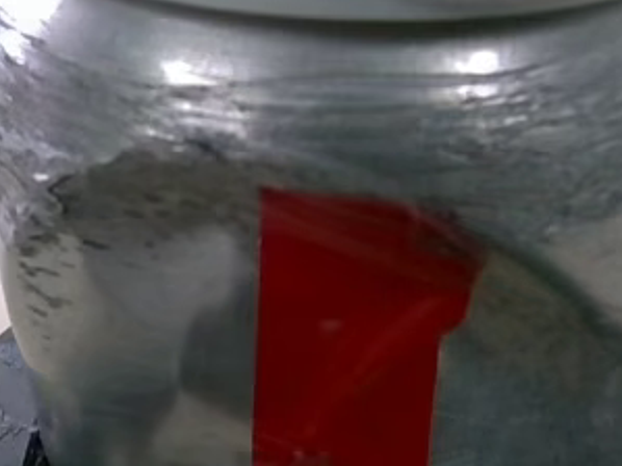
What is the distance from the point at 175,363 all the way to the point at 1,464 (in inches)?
0.77

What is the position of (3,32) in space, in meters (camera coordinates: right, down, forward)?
(-0.023, -0.015, 0.059)

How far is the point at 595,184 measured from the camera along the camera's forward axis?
0.057m

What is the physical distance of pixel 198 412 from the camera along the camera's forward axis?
0.182 feet

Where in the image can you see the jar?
(352, 254)

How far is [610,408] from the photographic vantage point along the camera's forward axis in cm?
6.0

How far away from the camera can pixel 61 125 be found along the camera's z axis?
55 mm

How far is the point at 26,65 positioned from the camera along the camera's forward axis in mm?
57

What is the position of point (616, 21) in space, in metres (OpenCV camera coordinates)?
(0.020, -0.014, 0.057)

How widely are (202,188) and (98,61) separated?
11 mm

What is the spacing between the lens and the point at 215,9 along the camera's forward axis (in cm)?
5.4

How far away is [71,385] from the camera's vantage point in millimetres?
58

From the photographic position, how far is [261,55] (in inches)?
2.11
